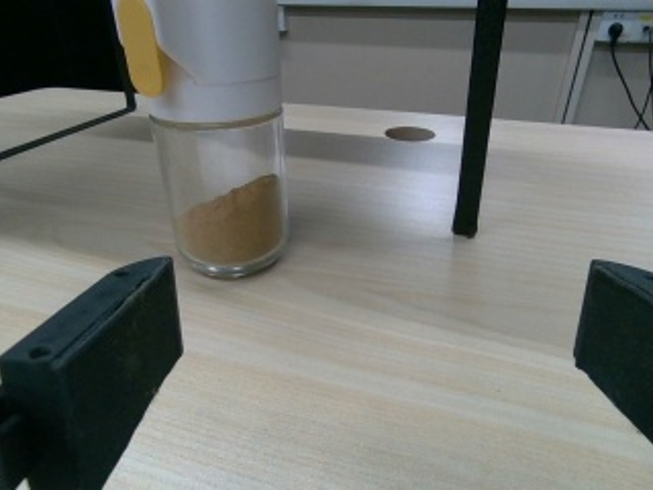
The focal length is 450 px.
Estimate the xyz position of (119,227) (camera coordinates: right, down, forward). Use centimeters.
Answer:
(-14.8, -1.2, 32.0)

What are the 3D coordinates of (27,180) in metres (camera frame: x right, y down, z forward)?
(-0.264, -0.057, 0.395)

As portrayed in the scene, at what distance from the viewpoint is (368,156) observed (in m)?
0.462

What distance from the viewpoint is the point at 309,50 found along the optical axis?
146.0 centimetres

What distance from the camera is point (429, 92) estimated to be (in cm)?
140.1

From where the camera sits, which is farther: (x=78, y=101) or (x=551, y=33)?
(x=551, y=33)

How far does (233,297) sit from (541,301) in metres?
0.173

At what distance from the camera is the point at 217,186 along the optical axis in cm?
23.1

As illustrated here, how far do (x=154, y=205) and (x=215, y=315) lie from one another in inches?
6.10

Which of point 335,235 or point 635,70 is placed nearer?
point 335,235

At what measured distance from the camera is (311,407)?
0.607 feet

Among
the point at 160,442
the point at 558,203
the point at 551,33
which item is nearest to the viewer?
the point at 160,442

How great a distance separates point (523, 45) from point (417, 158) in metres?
1.091

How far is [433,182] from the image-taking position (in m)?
0.397

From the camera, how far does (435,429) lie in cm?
17.5

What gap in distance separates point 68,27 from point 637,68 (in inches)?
64.99

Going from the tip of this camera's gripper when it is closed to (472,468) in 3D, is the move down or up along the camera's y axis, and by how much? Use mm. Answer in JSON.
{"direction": "down", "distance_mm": 75}

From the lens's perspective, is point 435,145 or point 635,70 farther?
point 635,70

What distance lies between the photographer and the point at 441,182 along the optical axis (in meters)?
0.397

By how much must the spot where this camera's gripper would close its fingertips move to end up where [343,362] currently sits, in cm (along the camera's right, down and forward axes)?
(-0.3, 4.8, 9.5)

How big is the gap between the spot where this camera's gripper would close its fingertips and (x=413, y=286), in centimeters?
15.5

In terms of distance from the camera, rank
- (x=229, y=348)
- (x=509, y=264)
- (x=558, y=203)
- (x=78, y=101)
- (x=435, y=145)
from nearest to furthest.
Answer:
(x=229, y=348) < (x=509, y=264) < (x=558, y=203) < (x=435, y=145) < (x=78, y=101)

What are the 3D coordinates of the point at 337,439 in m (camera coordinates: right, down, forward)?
(0.004, 0.076, 0.172)

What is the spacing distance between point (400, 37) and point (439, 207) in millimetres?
1169

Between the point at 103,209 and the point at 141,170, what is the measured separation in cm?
8.2

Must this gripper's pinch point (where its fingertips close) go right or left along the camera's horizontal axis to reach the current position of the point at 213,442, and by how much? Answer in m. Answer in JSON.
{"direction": "left", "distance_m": 0.054}

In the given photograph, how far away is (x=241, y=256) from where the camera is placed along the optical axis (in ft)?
0.831
